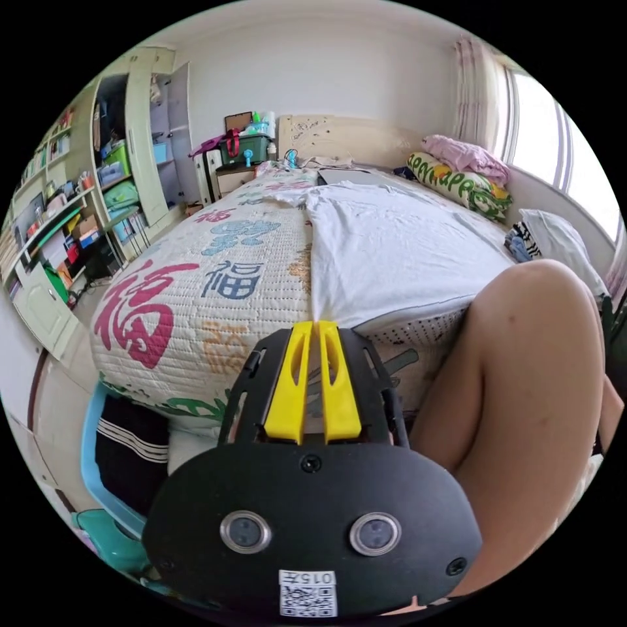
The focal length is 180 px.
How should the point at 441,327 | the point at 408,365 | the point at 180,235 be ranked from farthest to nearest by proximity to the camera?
the point at 180,235, the point at 408,365, the point at 441,327

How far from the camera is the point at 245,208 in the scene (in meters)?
0.71

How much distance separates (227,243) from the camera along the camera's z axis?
469 mm

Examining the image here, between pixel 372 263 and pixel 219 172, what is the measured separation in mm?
3108

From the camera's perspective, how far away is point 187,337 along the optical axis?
281 mm

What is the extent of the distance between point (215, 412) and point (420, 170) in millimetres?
3250

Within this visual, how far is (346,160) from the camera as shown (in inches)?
83.59

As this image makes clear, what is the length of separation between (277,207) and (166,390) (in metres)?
0.75

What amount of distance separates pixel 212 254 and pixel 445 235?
2.490 ft

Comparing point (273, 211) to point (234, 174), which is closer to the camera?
point (273, 211)

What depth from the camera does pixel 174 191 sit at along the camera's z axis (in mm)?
2596

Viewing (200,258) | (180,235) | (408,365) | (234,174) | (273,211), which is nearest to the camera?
(408,365)

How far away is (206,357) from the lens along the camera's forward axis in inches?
11.39

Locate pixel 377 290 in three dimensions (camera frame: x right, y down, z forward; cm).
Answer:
(11.6, -5.4, 32.5)

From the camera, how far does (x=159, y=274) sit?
338mm

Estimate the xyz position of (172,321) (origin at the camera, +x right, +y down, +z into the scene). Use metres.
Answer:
(-0.268, 0.003, 0.282)

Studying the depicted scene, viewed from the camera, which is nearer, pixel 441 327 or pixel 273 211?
pixel 441 327

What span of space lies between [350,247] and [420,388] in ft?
1.16

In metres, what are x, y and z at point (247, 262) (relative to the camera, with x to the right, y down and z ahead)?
(-0.160, -0.133, 0.402)

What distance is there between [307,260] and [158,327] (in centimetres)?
34.6

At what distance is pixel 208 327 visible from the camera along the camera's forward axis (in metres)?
0.29

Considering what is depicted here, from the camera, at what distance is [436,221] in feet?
2.00

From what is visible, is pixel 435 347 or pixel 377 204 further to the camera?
pixel 377 204
